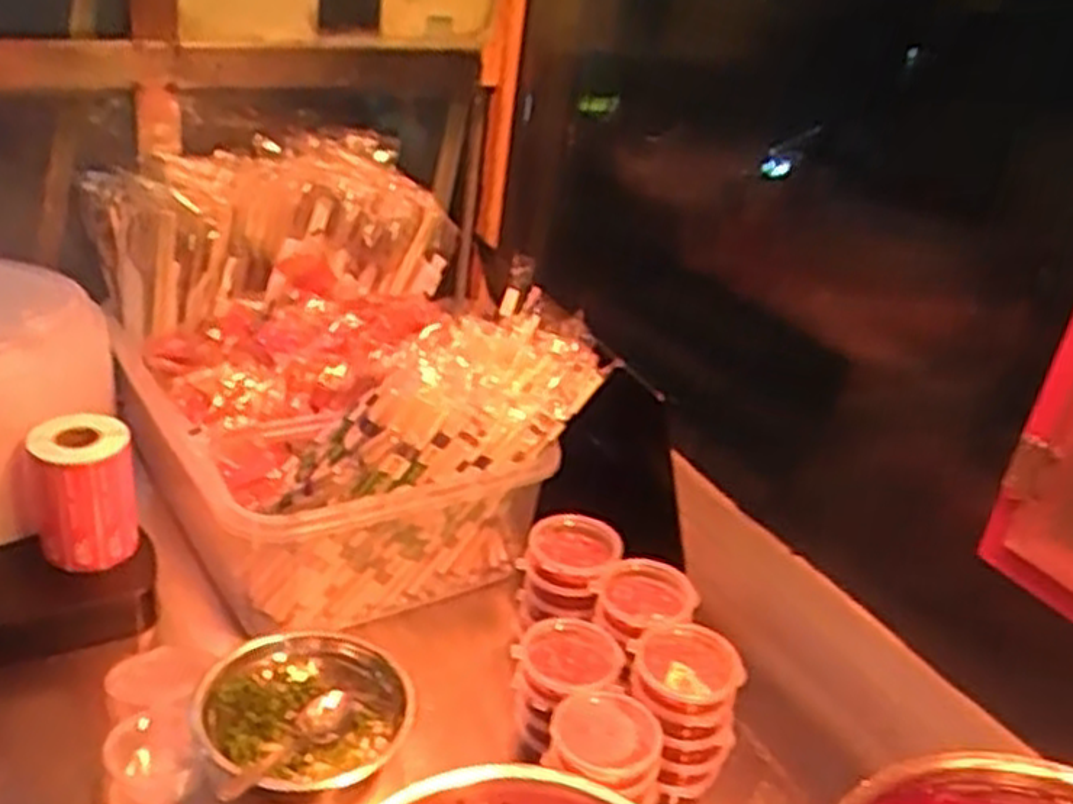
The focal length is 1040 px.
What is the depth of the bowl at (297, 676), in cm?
66.3
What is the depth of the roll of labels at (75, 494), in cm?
73.8
